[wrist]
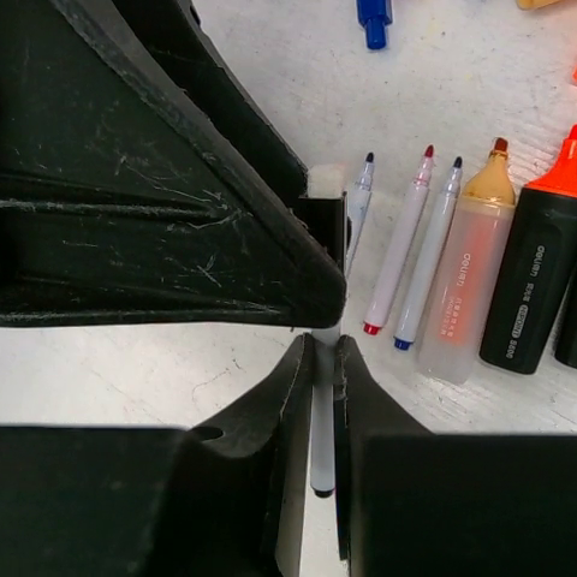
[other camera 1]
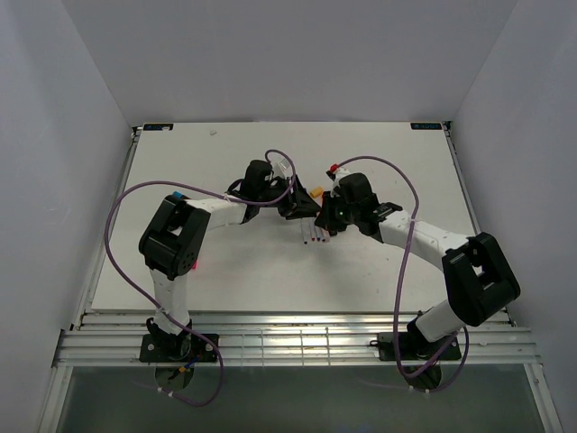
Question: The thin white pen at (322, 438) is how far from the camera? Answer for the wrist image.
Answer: Its depth is about 15cm.

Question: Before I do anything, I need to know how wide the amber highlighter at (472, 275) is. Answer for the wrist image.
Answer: Around 2cm across.

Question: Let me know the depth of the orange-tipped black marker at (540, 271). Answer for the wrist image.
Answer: Close to 18cm.

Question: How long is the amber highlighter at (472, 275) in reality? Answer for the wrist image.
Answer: About 10cm, I think.

